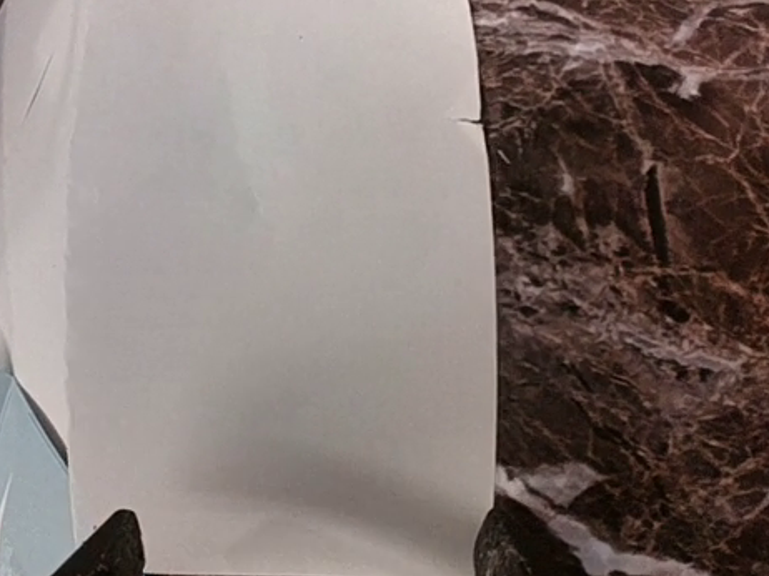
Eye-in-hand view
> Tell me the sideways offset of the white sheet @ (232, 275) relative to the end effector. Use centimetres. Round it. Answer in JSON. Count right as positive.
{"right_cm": -2}
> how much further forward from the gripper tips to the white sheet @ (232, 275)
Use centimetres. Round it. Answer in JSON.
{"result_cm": 5}
